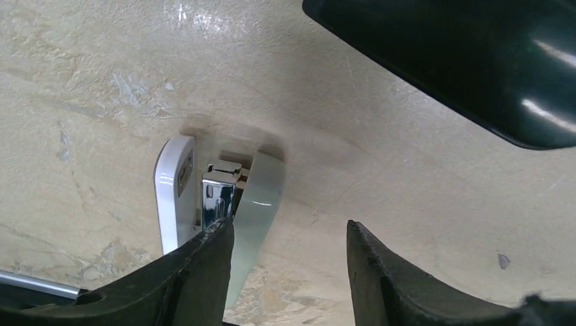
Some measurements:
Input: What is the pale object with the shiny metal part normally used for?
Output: It is a stapler, normally used to fasten sheets of paper together.
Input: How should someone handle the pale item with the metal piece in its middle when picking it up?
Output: Hold it gently around its outer sides and avoid squeezing its two arms together, so it doesn't push out a staple.
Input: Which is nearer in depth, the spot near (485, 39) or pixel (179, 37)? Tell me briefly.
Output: The spot near (485, 39) is closest.
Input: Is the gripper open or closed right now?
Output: The gripper is open, with a clear gap between its two dark fingers.
